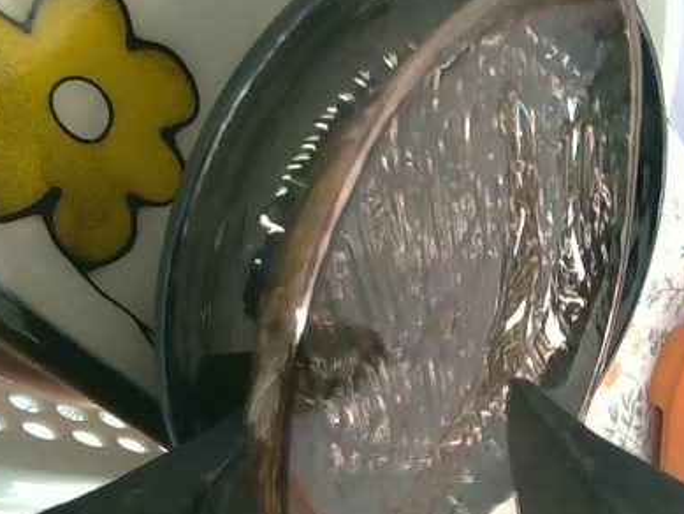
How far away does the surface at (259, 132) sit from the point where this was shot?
108 millimetres.
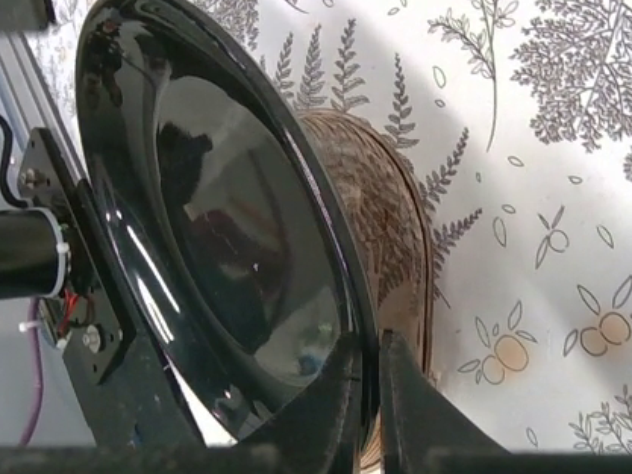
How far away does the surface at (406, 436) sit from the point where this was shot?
79 millimetres.
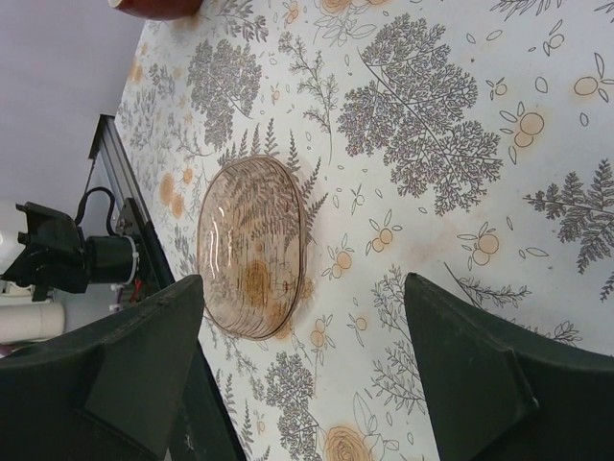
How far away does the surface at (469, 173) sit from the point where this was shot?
196 millimetres.
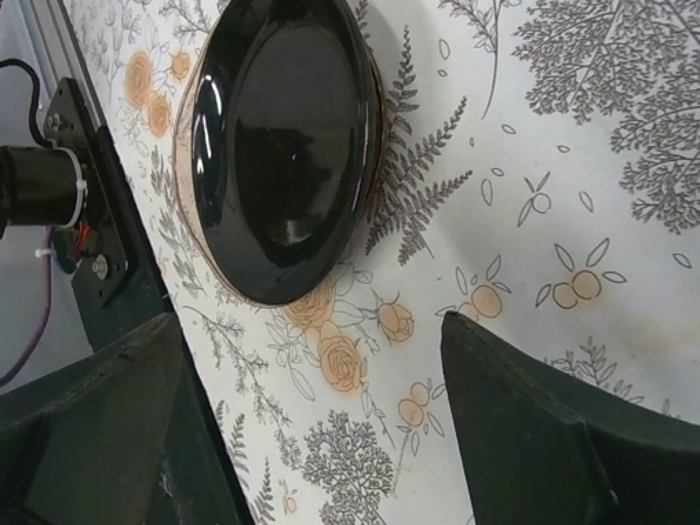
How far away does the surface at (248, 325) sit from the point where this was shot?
304 millimetres.
